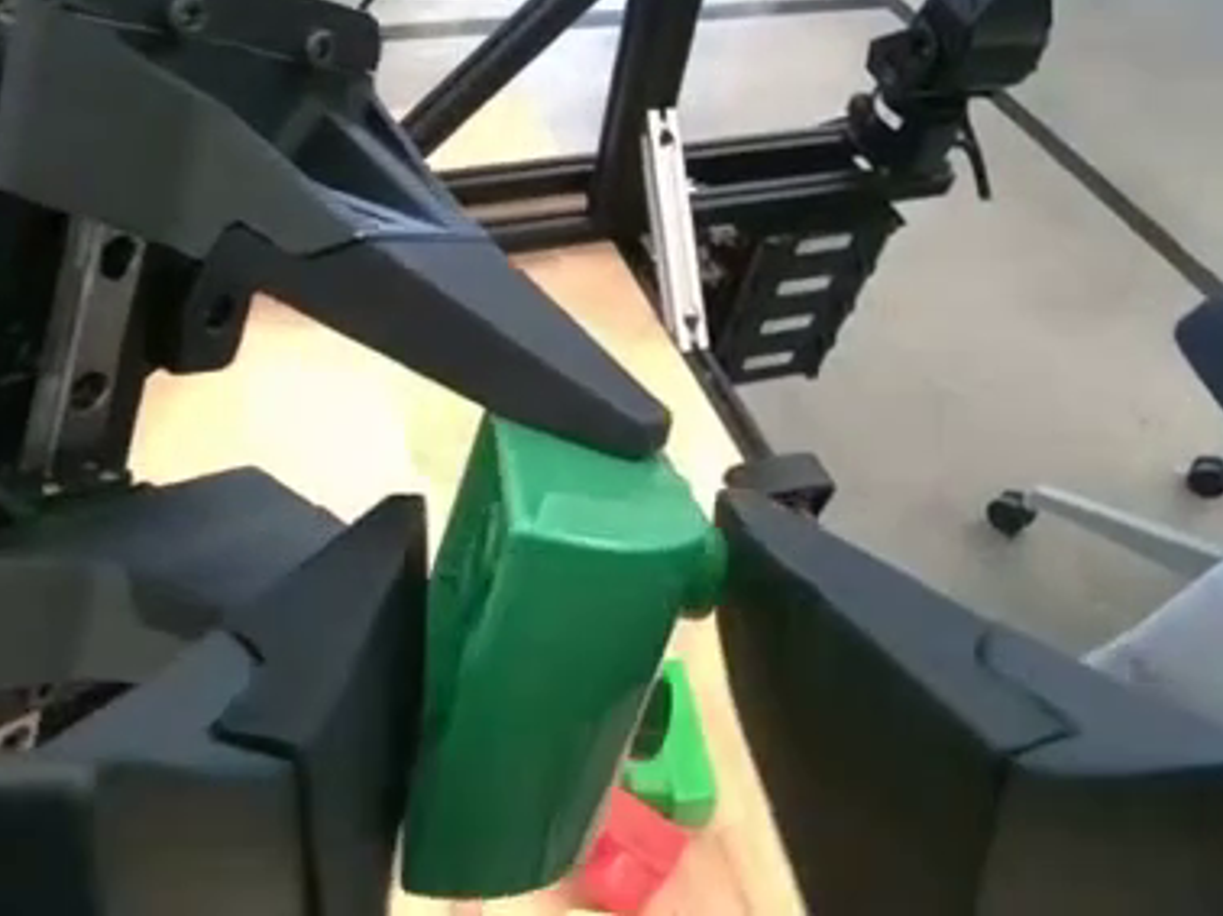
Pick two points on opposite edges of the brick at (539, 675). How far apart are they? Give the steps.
Actual size ≈ 1.9 cm
Edge pixels: (427, 647), (644, 702)
Apparent size = √((644 - 427)² + (702 - 647)²) = 224 px
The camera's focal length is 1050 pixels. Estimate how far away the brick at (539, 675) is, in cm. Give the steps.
Distance from the camera = focal length × actual size / apparent size = 1050 × 1.9 / 224 = 8.9 cm
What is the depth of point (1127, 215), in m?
2.25
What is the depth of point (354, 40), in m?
0.14
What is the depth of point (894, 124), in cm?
76.6
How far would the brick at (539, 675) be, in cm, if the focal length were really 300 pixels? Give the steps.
Distance from the camera = focal length × actual size / apparent size = 300 × 1.9 / 224 = 2.5 cm
